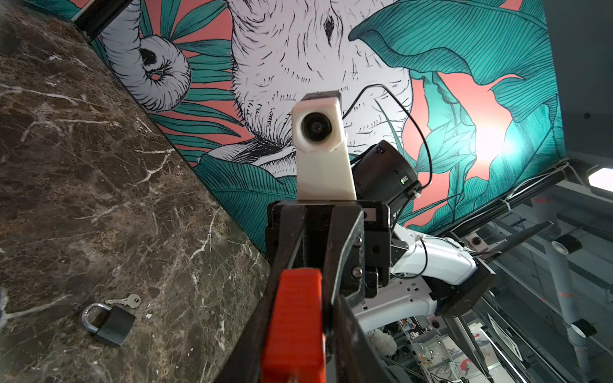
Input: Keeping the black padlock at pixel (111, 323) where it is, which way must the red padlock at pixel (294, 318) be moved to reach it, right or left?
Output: left
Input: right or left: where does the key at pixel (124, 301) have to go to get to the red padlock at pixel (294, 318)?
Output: right
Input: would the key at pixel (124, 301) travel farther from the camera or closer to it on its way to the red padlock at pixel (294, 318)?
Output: closer
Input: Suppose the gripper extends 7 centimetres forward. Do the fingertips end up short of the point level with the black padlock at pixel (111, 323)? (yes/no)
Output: yes
